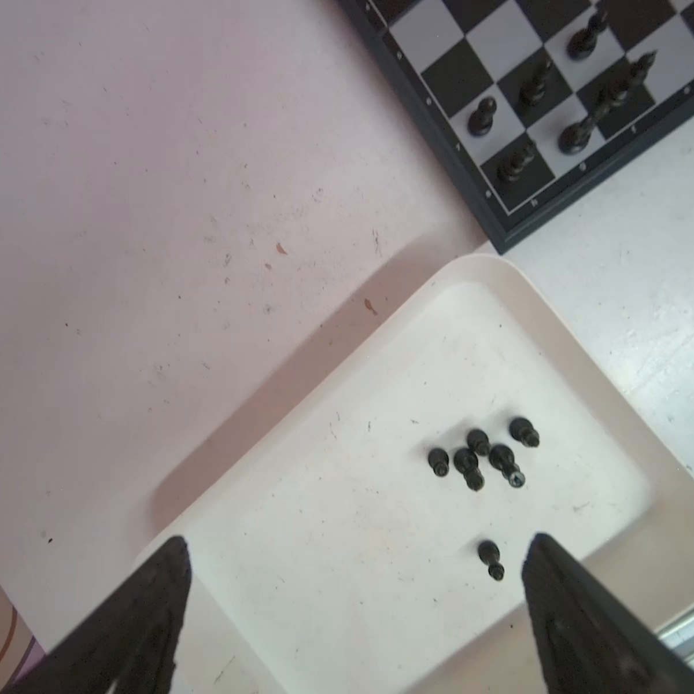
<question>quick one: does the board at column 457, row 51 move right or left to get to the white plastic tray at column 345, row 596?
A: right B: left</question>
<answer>B</answer>
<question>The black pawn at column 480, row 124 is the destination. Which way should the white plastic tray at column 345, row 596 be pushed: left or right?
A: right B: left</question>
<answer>A</answer>
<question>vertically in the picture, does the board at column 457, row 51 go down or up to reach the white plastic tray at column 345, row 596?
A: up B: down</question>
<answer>B</answer>
